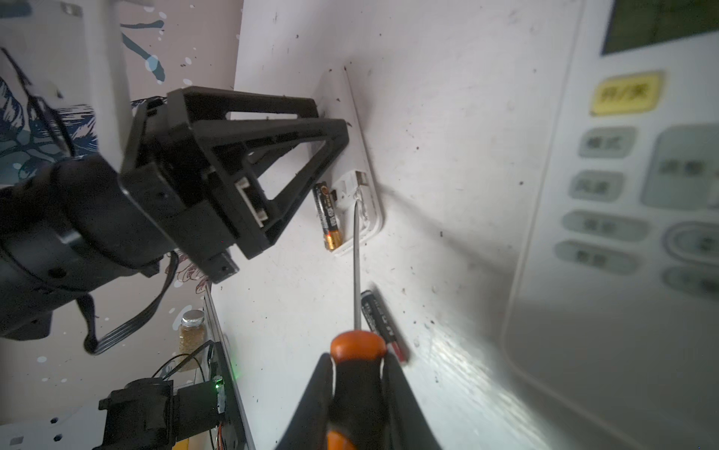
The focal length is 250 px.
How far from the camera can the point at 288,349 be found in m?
0.244

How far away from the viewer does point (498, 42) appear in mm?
101

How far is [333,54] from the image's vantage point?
20.7cm

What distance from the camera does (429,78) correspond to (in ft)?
0.420

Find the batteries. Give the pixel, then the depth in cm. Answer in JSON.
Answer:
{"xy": [328, 218], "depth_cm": 17.5}

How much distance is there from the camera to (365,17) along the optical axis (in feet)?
0.573

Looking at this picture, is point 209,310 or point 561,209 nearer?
point 561,209

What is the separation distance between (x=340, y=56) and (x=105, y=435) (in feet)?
1.492

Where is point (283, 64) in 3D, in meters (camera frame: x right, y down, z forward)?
(-0.090, -0.177, 0.303)

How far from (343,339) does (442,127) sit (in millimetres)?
98

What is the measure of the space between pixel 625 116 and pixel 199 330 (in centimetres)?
69.1

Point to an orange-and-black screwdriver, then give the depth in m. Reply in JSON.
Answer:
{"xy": [356, 374], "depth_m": 0.079}

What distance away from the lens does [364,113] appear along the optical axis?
0.556ft

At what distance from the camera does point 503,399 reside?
9.5 cm

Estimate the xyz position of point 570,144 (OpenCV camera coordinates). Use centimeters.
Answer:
(6.0, -2.0, 7.1)

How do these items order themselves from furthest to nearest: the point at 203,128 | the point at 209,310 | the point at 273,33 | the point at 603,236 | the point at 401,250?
the point at 209,310 → the point at 273,33 → the point at 401,250 → the point at 203,128 → the point at 603,236

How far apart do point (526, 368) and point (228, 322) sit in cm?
47.4

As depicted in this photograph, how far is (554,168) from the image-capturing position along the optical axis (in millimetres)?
74

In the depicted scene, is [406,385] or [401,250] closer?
[406,385]
